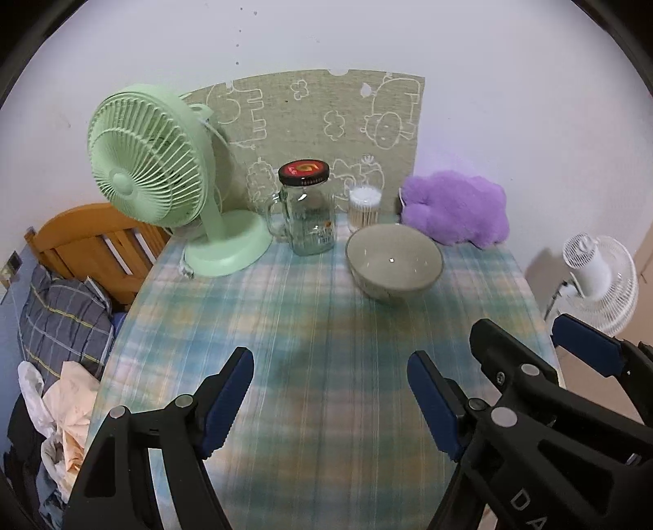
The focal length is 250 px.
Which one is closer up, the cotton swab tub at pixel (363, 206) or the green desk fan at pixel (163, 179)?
green desk fan
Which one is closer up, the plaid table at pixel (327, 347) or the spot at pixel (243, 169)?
plaid table at pixel (327, 347)
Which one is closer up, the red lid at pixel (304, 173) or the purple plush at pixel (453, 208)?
red lid
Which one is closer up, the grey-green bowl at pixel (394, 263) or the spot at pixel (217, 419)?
spot at pixel (217, 419)
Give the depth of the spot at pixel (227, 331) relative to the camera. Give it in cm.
31.5
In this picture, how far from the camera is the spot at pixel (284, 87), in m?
0.306
